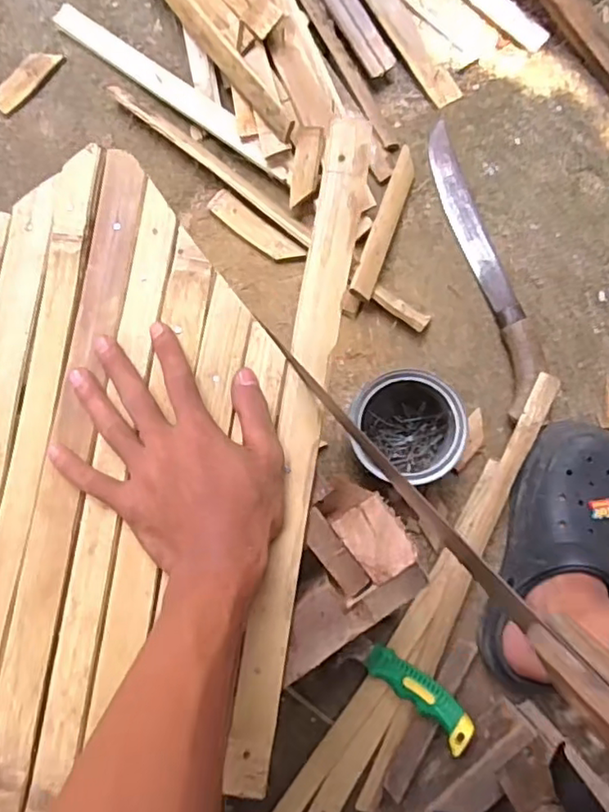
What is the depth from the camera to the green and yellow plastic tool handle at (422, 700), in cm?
61.5
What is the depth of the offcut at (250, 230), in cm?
71.0
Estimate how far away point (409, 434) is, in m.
0.57
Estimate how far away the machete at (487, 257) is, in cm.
67.5
